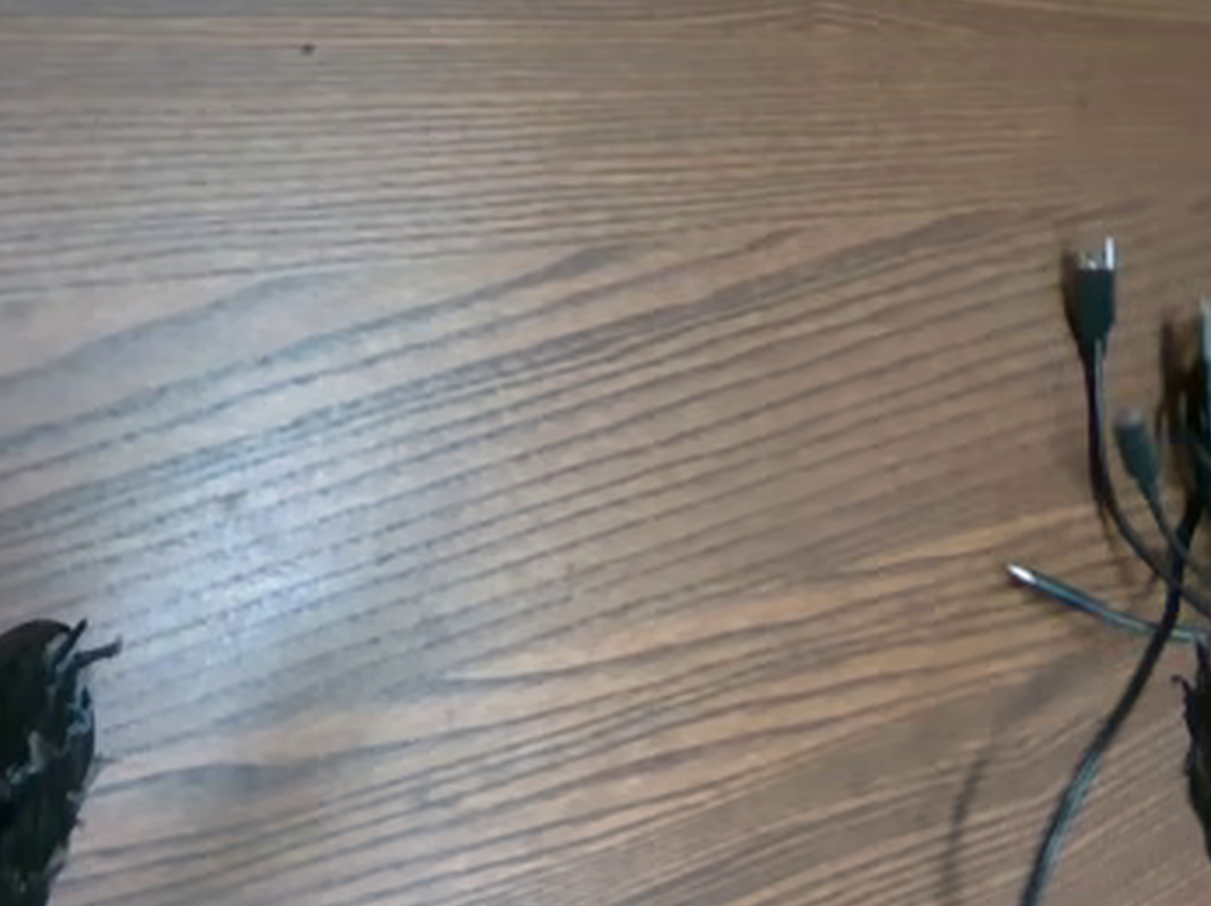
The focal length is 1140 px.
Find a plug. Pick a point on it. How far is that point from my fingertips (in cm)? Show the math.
Where the fingertips would meet: pixel (646, 695), depth ≈ 9.5 cm
Plug: pixel (1093, 271), depth ≈ 47.4 cm
Ahead = object depth − fingertip depth = 47.4 − 9.5 = 37.9 cm
Right of the fingertips ≈ 18.3 cm
Down from the fingertips ≈ -4.3 cm
Distance = √(ahead² + right² + down²) = √(37.9² + 18.3² + (-4.3)²) = 42.3 cm
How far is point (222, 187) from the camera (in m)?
0.327
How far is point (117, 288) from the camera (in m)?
0.307
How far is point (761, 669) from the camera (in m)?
0.361
